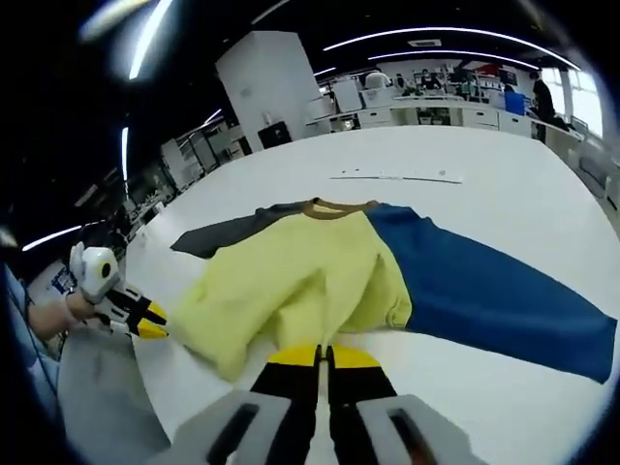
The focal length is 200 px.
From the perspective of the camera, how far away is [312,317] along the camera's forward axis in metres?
0.16

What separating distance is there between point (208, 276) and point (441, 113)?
501.0 cm

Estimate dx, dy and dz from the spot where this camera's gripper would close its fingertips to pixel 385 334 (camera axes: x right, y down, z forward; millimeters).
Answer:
(46, 23, 38)

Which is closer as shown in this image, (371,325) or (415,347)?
(415,347)

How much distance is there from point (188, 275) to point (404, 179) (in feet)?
1.56

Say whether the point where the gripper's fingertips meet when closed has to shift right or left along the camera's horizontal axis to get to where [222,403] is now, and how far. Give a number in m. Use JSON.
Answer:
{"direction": "left", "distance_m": 0.043}

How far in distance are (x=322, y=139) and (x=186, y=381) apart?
1038 millimetres

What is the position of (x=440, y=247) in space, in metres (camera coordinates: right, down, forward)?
(0.141, 0.000, 0.212)

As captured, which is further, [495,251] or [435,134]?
[435,134]

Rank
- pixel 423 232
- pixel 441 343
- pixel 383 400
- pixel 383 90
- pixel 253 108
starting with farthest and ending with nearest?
pixel 253 108, pixel 383 90, pixel 423 232, pixel 441 343, pixel 383 400

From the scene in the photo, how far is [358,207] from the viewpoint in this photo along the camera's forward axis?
0.32m

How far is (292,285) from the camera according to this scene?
0.18 m

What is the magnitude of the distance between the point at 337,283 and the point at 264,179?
1.960 ft

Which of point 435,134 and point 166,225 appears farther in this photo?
point 166,225

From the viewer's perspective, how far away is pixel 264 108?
7.657ft

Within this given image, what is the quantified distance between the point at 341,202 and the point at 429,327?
0.27 m

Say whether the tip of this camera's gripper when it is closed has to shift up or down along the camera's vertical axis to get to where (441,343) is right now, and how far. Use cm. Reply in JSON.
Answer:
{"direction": "down", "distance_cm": 2.7}

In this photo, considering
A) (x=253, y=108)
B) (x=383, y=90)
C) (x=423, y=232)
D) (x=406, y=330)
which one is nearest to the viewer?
(x=406, y=330)

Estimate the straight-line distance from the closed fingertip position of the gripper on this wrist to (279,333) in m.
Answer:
0.06

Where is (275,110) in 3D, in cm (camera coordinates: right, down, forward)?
(-63.0, -191.8, 234.3)

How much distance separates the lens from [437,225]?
0.808ft

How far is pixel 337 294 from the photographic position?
0.482 ft

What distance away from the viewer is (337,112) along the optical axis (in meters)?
2.10

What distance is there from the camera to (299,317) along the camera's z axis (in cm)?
16.2

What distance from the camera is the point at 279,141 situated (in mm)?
2414

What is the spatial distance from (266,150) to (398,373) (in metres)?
1.41

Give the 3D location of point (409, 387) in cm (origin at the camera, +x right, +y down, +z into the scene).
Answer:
(7.0, 10.9, 12.2)
